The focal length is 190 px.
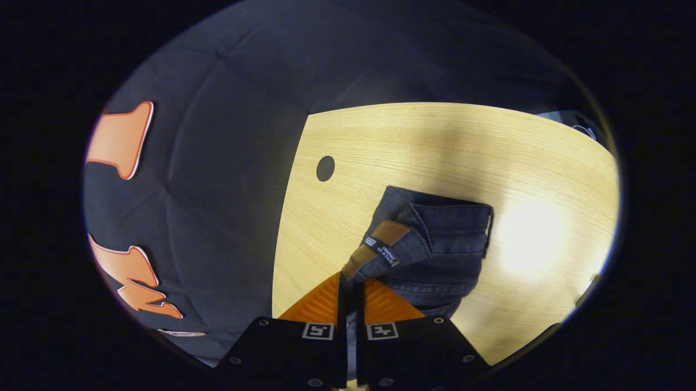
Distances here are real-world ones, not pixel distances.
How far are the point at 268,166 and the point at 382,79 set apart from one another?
1.317 feet

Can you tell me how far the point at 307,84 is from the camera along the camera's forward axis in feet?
1.052

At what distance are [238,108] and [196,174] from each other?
15.5 cm

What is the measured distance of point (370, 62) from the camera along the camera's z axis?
1.140 ft

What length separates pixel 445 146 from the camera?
0.648 feet

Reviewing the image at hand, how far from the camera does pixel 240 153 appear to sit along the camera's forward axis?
0.290 m

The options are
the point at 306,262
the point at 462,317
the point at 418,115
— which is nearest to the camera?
the point at 462,317

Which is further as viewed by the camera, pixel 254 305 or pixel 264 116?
pixel 254 305

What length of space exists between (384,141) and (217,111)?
292mm

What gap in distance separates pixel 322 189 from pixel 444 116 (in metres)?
0.251

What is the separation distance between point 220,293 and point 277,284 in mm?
182

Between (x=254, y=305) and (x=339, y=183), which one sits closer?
(x=339, y=183)

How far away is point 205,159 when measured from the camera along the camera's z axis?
0.787 ft

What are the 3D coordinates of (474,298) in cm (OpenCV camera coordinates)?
(15.4, 14.1, 14.4)

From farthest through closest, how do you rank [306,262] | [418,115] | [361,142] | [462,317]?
[306,262]
[361,142]
[418,115]
[462,317]

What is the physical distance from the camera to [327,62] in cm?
30.8

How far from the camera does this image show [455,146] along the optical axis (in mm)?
188

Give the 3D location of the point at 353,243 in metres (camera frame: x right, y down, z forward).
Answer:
(0.010, 0.088, 0.284)

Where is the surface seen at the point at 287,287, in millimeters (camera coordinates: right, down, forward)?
(-164, 282, 414)

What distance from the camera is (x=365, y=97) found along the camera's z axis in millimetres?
433

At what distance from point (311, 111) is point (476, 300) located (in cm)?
49.0

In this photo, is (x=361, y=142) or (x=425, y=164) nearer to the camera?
(x=425, y=164)

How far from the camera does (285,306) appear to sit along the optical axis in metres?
0.425
